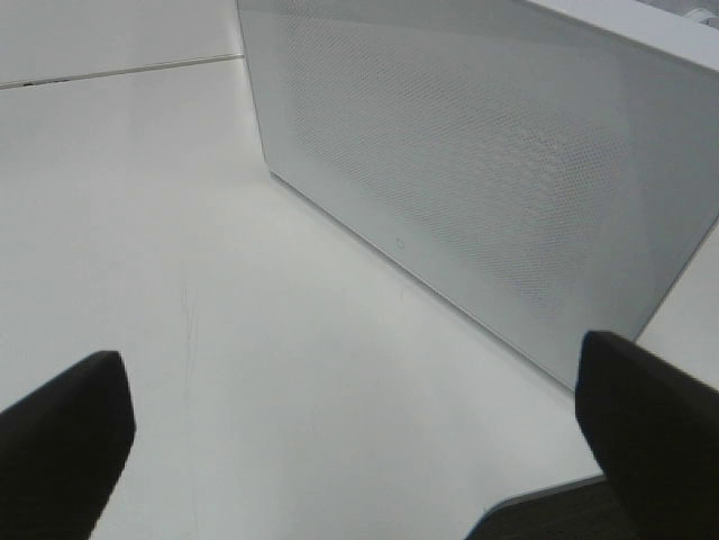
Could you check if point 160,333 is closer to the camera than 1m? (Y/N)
Y
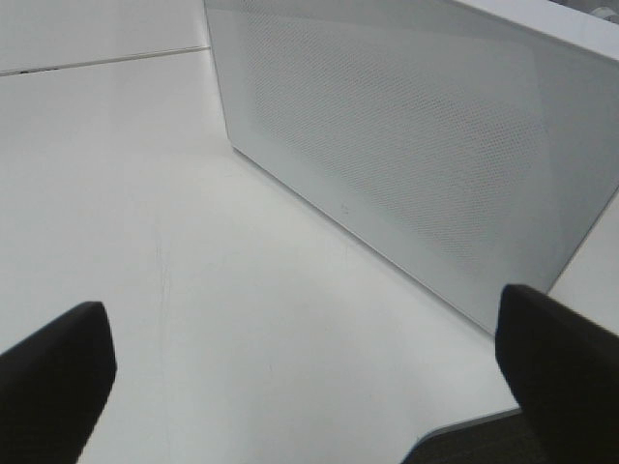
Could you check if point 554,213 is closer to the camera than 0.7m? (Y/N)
Y
